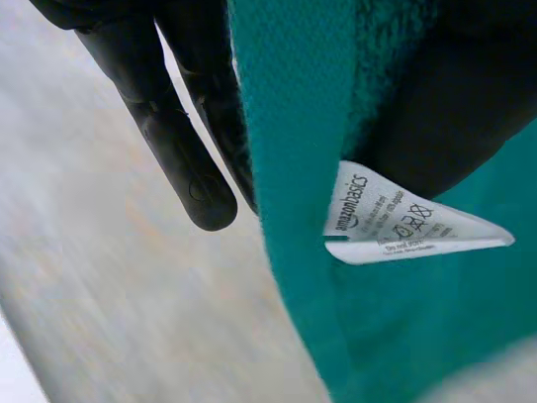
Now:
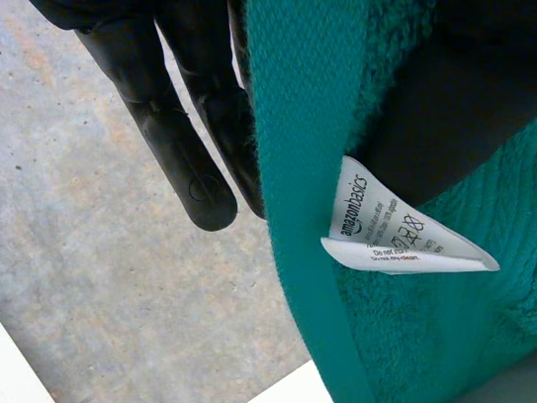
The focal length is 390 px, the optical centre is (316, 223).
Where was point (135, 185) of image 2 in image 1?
[247, 349]
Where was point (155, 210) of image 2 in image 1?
[269, 375]
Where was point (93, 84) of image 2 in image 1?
[199, 249]
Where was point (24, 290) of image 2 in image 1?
out of view
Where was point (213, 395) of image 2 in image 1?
out of view
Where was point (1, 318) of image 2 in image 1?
out of view
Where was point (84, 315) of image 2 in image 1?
out of view
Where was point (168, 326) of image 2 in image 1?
out of view
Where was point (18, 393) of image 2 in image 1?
out of view
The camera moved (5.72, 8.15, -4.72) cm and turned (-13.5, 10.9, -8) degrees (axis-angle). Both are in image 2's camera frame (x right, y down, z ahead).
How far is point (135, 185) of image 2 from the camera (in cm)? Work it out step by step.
In image 1: (247, 349)
Lens distortion: small
Corrected for the turn = (247, 349) rotated by (13.5, -10.9, 8) degrees = (161, 241)
Parallax in y = 241 − 185 = 56 px
Pixels from centre = 241 − 223 = 18 px
Depth = (focal length × move down − pixels from centre × move ahead) / parallax = (390 × 8.15 − 18 × (-4.72)) / 56 = (3178.5 − (-84.96)) / 56 = 3263.46 / 56 = 58.3 cm
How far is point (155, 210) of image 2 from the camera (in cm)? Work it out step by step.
In image 1: (269, 375)
Lens distortion: small
Corrected for the turn = (269, 375) rotated by (13.5, -10.9, 8) degrees = (182, 268)
Parallax in y = 268 − 210 = 58 px
Pixels from centre = 268 − 223 = 45 px
Depth = (focal length × move down − pixels from centre × move ahead) / parallax = (390 × 8.15 − 45 × (-4.72)) / 58 = (3178.5 − (-212.4)) / 58 = 3390.9 / 58 = 58.5 cm
